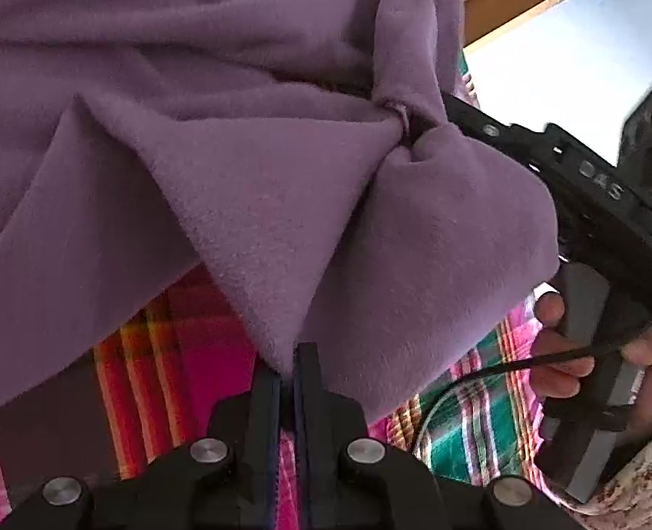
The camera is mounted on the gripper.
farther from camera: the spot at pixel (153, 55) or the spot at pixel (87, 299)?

spot at pixel (153, 55)

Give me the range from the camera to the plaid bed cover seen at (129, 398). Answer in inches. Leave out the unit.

5.3

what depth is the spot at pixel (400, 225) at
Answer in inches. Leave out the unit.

5.4

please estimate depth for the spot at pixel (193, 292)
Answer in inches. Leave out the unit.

6.4

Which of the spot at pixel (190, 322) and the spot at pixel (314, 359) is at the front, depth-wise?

spot at pixel (314, 359)

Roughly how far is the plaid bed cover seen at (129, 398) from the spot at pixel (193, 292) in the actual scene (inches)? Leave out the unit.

1.8

